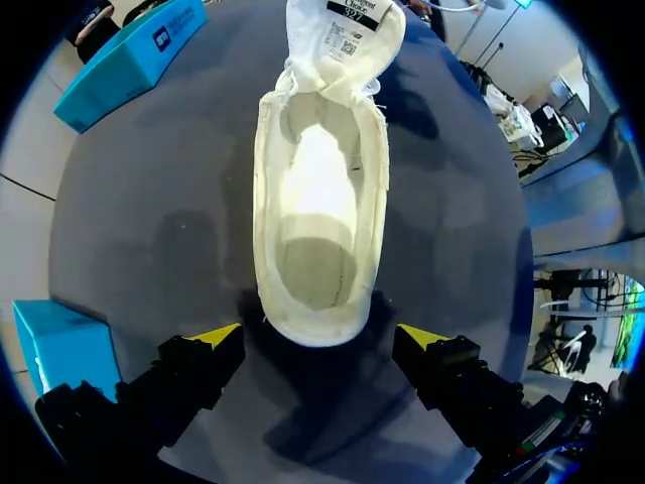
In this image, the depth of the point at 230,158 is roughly 20cm.
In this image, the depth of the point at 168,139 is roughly 20cm.
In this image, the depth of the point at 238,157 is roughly 21cm.
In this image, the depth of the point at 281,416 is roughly 17cm.
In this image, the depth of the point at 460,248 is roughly 21cm.
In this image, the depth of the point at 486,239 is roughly 21cm.
